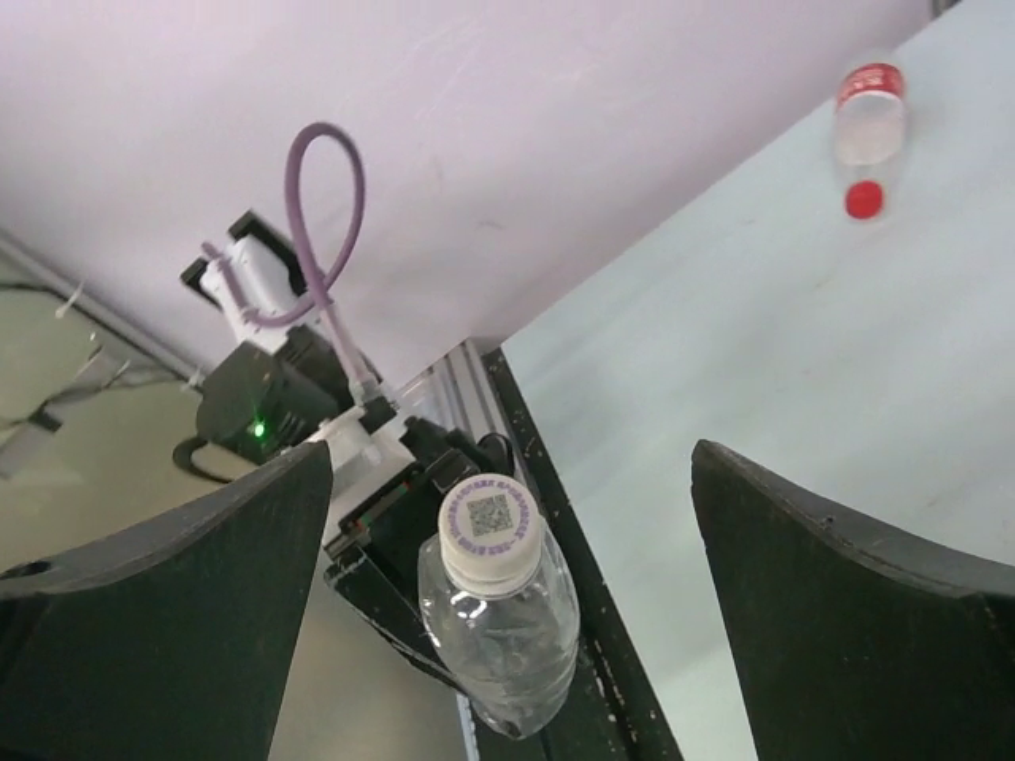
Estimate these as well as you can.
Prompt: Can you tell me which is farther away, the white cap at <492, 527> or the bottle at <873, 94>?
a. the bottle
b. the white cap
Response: a

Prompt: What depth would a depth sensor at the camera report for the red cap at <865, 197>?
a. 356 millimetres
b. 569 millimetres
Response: b

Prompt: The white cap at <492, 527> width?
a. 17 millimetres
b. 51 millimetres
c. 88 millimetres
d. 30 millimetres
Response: d

